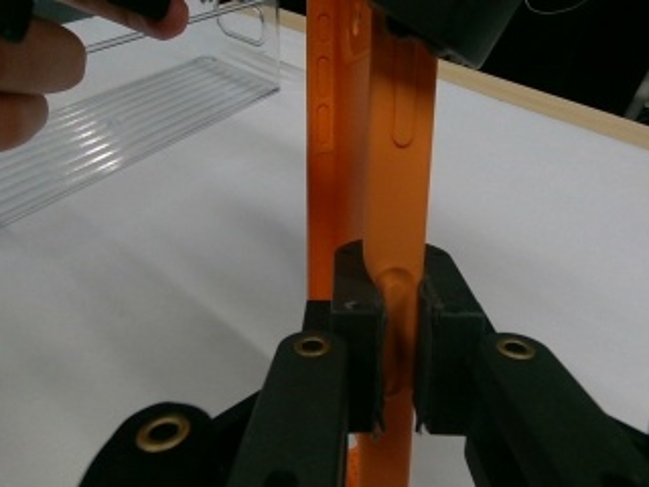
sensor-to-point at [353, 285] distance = 8.1 cm.
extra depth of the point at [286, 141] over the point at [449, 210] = 5.0 cm.
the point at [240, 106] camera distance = 34.5 cm.
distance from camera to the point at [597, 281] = 22.5 cm.
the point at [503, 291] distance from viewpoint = 21.8 cm.
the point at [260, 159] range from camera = 29.5 cm.
